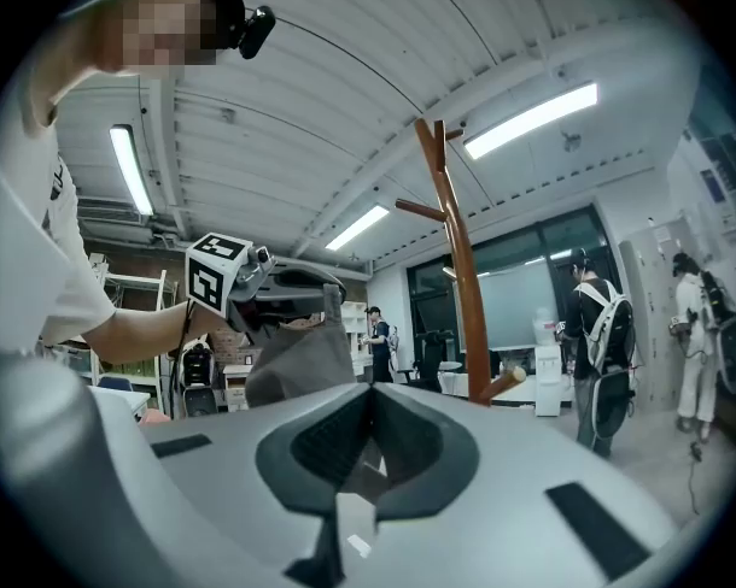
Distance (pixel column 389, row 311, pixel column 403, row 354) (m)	0.9
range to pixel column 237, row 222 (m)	2.2
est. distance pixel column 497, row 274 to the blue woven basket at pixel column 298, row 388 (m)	Blue woven basket not visible
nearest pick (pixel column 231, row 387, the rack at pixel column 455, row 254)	rack at pixel column 455, row 254
